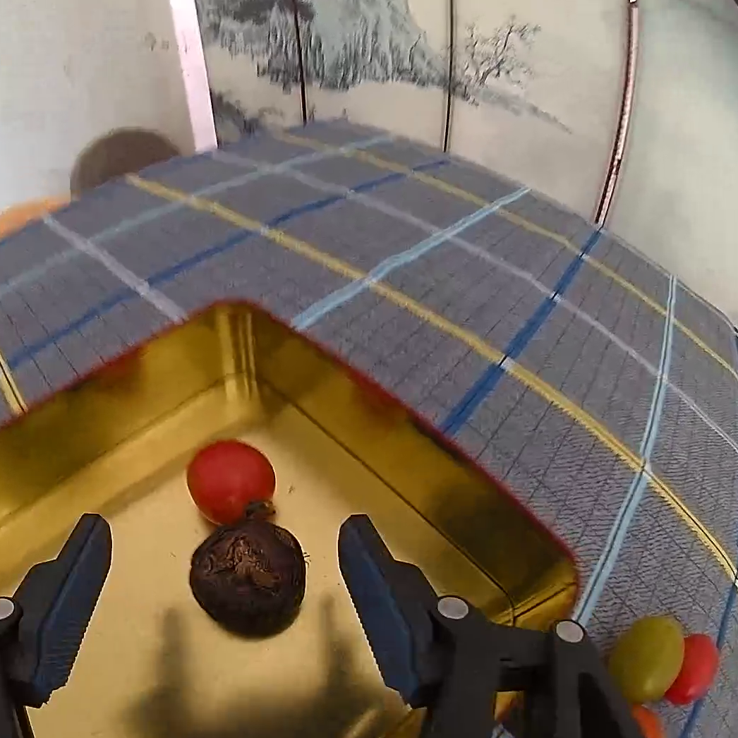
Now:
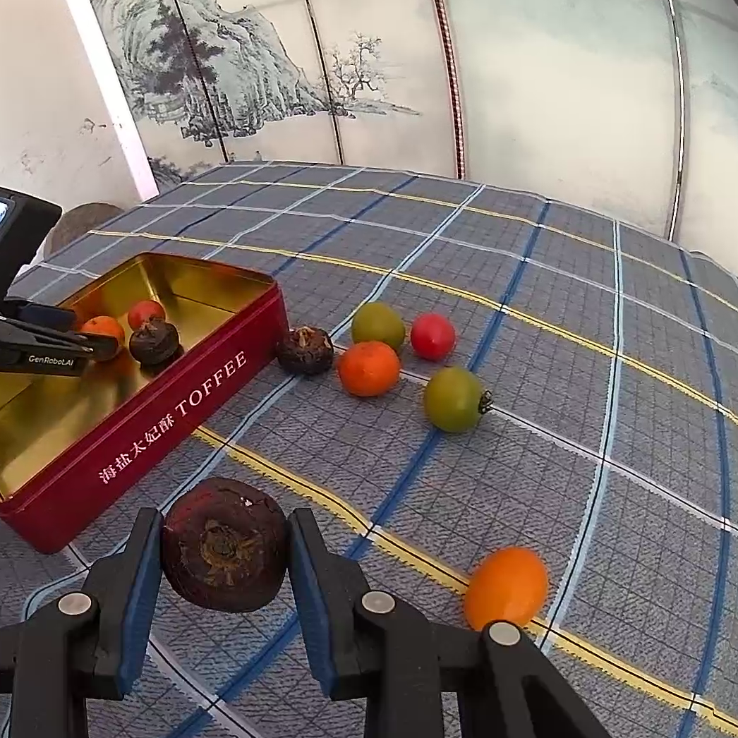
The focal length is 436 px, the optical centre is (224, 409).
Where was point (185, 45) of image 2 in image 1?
out of view
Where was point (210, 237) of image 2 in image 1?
[333, 250]
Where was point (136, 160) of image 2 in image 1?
[196, 91]
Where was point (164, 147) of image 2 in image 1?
[231, 81]
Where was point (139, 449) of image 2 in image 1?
out of view
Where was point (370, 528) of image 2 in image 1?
out of view
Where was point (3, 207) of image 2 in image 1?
moved
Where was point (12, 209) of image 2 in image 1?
moved
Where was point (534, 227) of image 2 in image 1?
out of view
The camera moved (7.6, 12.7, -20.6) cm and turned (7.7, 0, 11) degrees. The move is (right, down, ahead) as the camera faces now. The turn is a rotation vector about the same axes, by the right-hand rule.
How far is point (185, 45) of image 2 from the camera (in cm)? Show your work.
Same point in image 1: out of view, so can't triangulate
Estimated depth ≈ 112.8 cm
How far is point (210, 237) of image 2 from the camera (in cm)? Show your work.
Same point in image 1: (333, 250)
Lens distortion: too large to triangulate
Estimated depth ≈ 50.7 cm
